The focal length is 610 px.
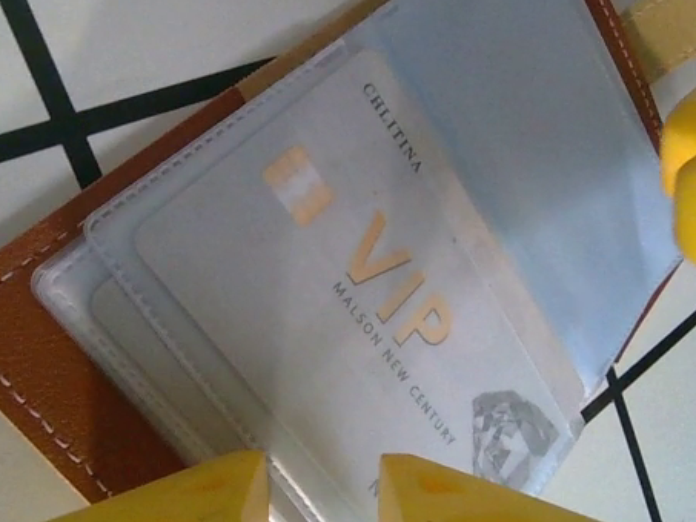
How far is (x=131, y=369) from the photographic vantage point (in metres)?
0.086

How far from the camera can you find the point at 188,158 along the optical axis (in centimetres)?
9.1

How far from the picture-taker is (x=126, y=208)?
0.283 feet

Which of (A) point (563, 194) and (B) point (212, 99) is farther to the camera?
(A) point (563, 194)

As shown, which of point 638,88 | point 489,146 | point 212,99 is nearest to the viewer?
point 212,99

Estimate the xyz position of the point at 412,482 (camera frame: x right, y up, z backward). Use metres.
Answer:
(0.008, -0.029, -0.080)

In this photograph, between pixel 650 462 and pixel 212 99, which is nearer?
pixel 212 99

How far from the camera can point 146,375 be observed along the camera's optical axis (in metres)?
0.087

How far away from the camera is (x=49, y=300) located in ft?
0.264

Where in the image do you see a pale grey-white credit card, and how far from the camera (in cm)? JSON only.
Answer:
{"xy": [344, 274], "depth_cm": 10.3}

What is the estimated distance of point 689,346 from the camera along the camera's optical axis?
18.0cm

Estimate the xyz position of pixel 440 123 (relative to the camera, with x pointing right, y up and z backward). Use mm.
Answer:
(18, 26, -118)

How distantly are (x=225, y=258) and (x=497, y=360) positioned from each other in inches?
2.35

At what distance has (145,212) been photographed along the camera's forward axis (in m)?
0.088

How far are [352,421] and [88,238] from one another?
0.052 metres

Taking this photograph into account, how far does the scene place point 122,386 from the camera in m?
0.087

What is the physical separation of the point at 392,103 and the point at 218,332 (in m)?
0.052
